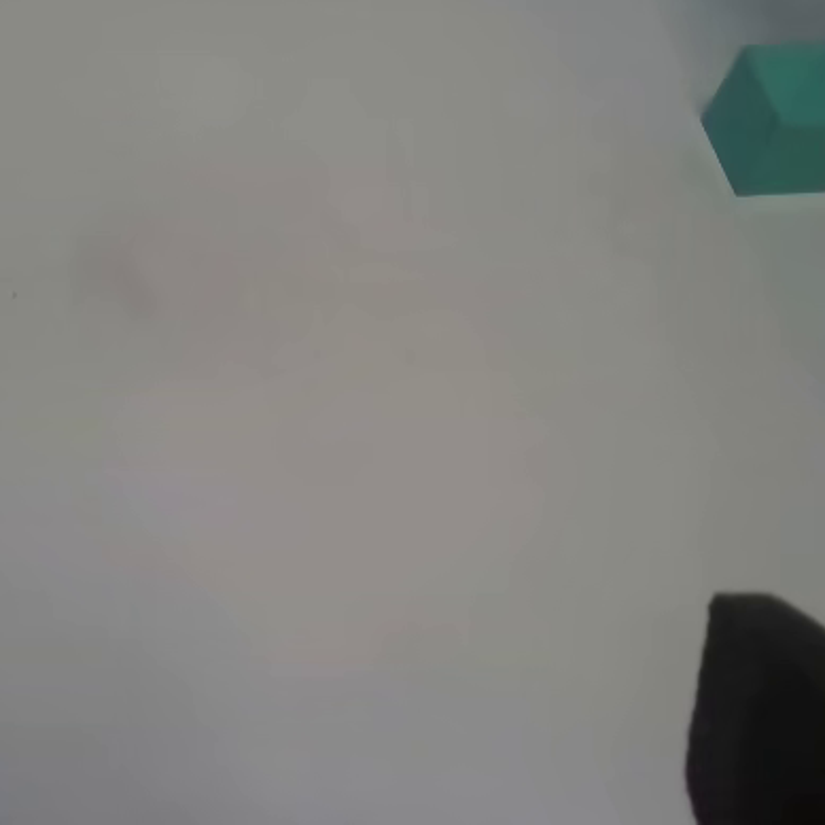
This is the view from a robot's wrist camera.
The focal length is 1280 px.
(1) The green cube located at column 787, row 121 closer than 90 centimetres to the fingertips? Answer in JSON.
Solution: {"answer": true}
